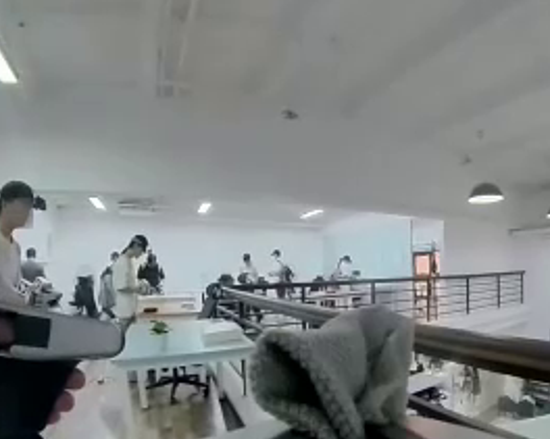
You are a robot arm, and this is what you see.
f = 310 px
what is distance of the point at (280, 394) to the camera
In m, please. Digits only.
0.09
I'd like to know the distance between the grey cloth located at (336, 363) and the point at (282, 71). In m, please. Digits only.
3.97
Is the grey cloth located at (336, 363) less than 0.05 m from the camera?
no
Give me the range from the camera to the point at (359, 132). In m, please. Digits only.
4.46
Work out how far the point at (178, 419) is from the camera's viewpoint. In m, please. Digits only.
2.34
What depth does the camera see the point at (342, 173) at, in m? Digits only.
4.44
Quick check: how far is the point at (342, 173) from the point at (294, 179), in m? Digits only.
0.71
